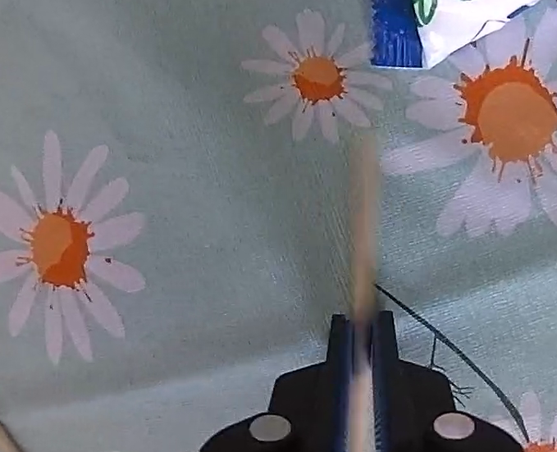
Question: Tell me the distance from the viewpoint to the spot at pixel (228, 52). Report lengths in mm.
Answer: 135

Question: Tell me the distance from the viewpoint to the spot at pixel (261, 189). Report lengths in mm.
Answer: 133

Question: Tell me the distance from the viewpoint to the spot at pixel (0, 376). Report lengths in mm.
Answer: 150

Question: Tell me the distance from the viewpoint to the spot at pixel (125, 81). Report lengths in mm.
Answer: 141

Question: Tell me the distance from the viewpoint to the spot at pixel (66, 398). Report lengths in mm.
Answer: 145

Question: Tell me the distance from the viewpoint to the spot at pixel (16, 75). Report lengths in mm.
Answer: 148

